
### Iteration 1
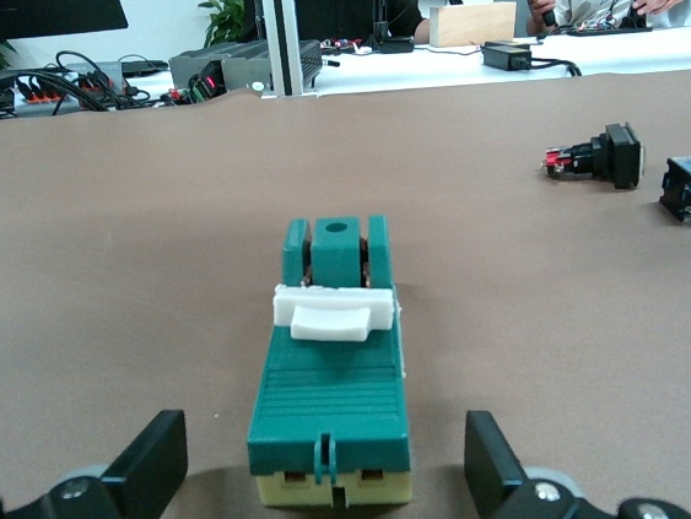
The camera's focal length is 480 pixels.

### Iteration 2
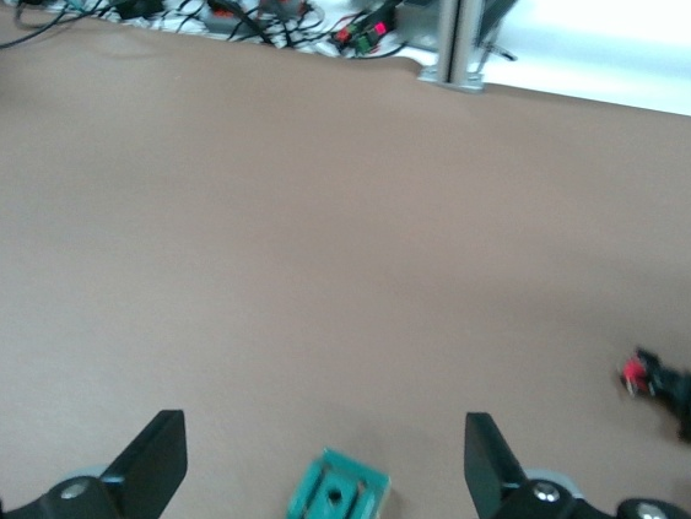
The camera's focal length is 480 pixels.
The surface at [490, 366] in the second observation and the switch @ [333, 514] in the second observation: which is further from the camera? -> the surface at [490, 366] in the second observation
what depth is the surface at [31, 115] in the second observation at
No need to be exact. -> 60 centimeters
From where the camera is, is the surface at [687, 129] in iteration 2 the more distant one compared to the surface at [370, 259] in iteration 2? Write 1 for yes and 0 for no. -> 1
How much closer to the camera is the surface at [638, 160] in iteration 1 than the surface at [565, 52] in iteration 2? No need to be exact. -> 39 centimeters
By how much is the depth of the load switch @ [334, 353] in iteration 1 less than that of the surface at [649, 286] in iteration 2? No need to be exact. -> 24 centimeters
